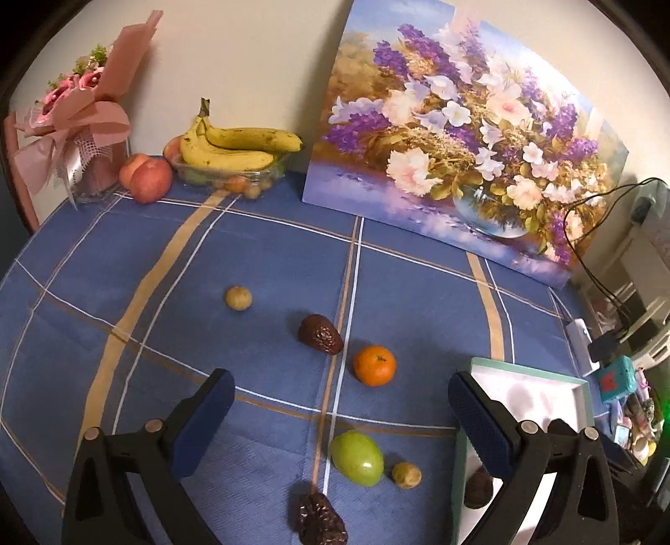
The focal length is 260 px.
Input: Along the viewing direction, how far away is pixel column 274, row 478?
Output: Pixel column 274, row 478 lies at roughly 0.163m from the camera.
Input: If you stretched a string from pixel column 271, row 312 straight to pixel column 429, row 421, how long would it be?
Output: Measured in 3D, the distance from pixel column 271, row 312 to pixel column 429, row 421 is 0.192m.
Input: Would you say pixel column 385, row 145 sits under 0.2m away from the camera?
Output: No
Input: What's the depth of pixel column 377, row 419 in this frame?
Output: The depth of pixel column 377, row 419 is 0.213m.
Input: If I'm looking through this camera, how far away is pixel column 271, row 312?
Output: In this image, the depth of pixel column 271, row 312 is roughly 0.253m.
